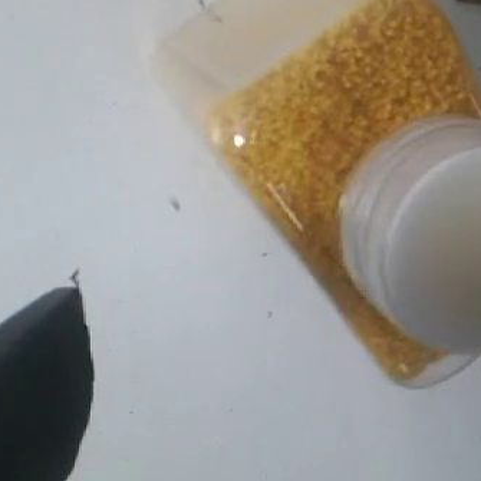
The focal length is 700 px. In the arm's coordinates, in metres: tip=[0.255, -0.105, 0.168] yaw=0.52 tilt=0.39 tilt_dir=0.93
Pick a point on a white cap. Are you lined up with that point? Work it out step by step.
White cap: pixel (461, 220)
Spot straight below the gripper: (189, 158)
Gap right in the image ~ 0.021 m
Gap up in the image ~ 0.020 m (measured parallel to the ground, though from here the point appears below the landing spot)
Image right, in the arm's axes = (cos(yaw), sin(yaw)) = (cos(0.52), sin(0.52)) = (0.868, 0.497)
Image up, in the arm's axes = (-sin(yaw), cos(yaw)) = (-0.497, 0.868)
Move = gap right * image right + gap up * image up = 0.021 * (0.868, 0.497) + 0.020 * (-0.497, 0.868) = (0.008, 0.028) m
Target = tip + move = (0.255, -0.105) + (0.008, 0.028) = (0.263, -0.077) m
Length of the move = sqrt(0.008**2 + 0.028**2) = 0.029 m
Lined up (within 0.02 m)? 0.029 >= 0.02, so no
